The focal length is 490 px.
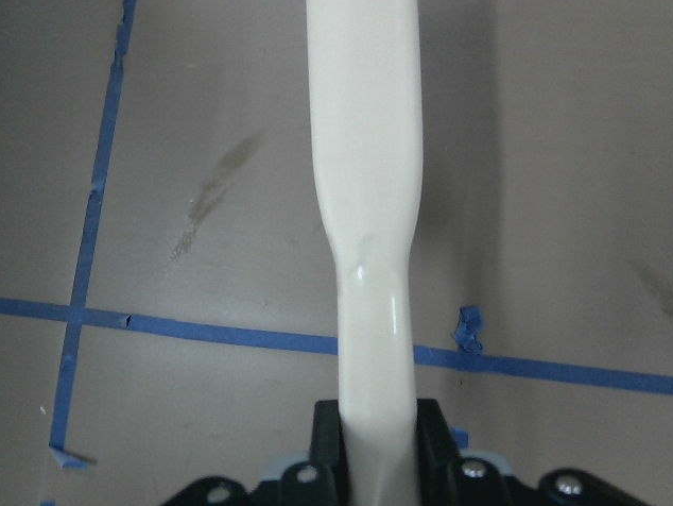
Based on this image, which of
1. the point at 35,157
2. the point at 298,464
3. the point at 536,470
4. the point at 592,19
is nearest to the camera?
the point at 298,464

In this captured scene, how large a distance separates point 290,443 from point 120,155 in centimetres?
21.0

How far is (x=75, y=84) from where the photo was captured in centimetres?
32.9

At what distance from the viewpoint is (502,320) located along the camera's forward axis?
0.923ft

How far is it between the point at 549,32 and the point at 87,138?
29.9 cm

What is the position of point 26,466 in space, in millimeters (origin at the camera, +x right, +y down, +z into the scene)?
(-192, 132, 304)

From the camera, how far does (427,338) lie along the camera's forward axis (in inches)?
11.20

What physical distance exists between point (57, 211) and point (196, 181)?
95mm

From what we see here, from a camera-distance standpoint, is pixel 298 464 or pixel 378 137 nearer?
pixel 298 464

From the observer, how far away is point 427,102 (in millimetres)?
301

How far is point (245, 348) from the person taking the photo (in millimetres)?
297

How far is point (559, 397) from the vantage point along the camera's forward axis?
10.78 inches

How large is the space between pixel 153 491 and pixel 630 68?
1.239 ft

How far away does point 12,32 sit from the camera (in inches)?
13.34

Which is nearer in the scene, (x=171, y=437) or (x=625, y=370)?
(x=625, y=370)

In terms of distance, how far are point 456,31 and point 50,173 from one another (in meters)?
0.276

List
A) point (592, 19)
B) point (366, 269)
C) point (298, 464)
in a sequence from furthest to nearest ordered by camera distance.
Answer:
1. point (592, 19)
2. point (366, 269)
3. point (298, 464)

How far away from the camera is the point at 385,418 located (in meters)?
0.148

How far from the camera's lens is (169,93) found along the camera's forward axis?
1.053 ft

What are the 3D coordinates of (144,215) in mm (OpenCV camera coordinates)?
(-121, -24, 314)

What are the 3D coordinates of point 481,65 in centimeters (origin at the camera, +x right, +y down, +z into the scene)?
(8.8, -11.4, 29.9)

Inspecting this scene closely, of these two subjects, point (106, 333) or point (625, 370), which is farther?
point (106, 333)

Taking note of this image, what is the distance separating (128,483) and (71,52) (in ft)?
0.920
